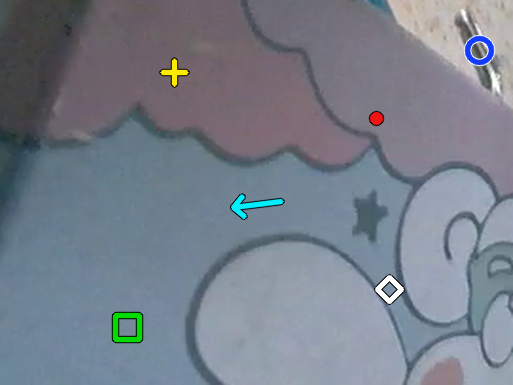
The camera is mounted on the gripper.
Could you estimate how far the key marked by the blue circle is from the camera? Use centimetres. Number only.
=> 20.6
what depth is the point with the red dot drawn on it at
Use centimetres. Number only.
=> 8.3
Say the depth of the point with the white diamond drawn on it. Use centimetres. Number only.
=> 8.8
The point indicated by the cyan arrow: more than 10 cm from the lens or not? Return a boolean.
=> false
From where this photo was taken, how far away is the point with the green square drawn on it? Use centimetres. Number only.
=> 6.8
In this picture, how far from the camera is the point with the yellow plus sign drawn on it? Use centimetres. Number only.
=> 6.9
